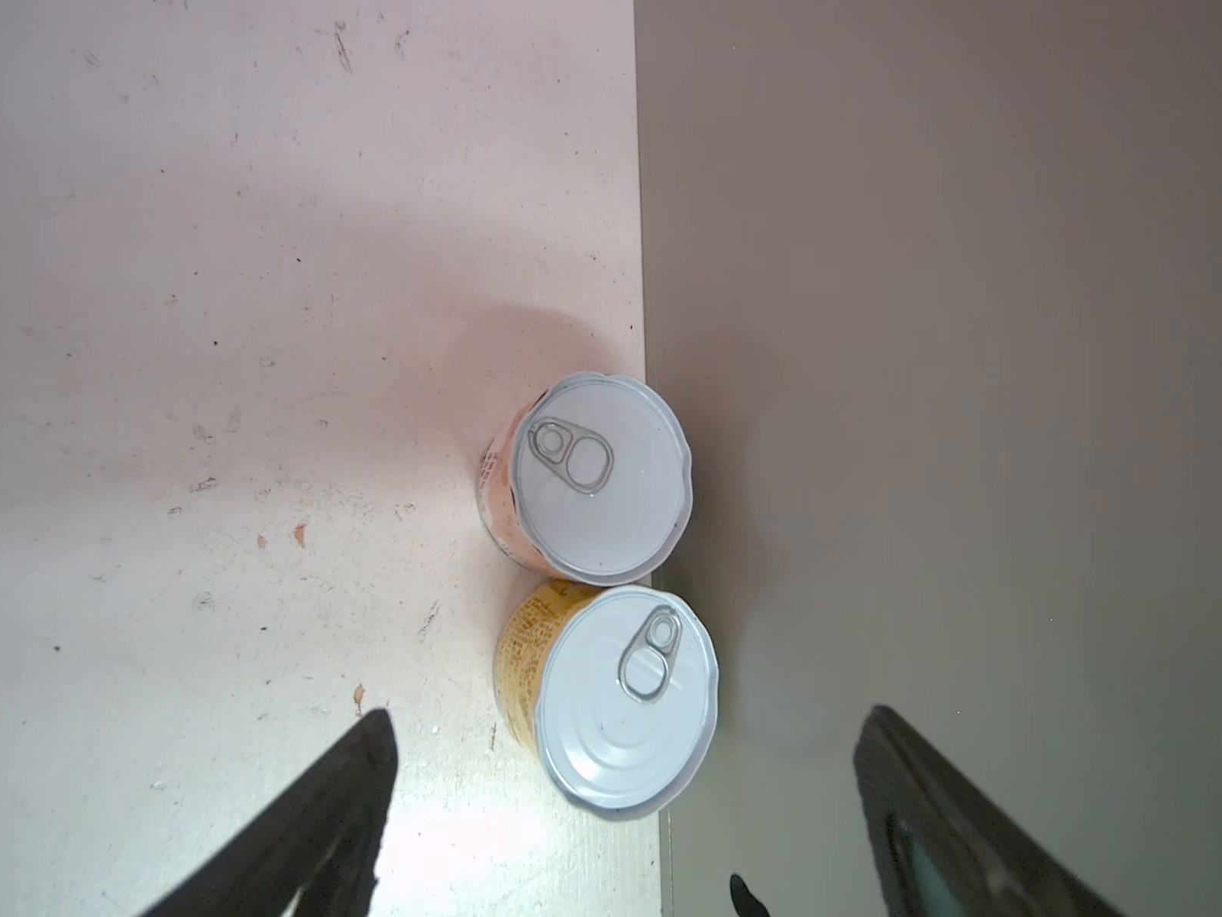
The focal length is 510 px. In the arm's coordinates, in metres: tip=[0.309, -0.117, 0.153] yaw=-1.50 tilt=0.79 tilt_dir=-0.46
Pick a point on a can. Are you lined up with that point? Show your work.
Can: pixel (606, 657)
Spot straight below the gripper: (466, 639)
Gap right in the picture ≈ 0.037 m
Gap up in the picture ≈ -0.002 m
Picture right, in the arm's axes = (cos(yaw), sin(yaw)) = (cos(-1.50), sin(-1.50)) = (0.071, -0.997)
Picture up, in the arm's axes = (-sin(yaw), cos(yaw)) = (0.997, 0.071)
Move = gap right · picture right + gap up · picture up = 0.037 · (0.071, -0.997) + (-0.002) · (0.997, 0.071) = (0.001, -0.037) m
New position = tip + move = (0.309, -0.117) + (0.001, -0.037) = (0.310, -0.154) m
Distance to move = √(0.001² + (-0.037)²) = 0.037 m
Lined up (within 0.02 m)? 0.037 ≥ 0.02, so no
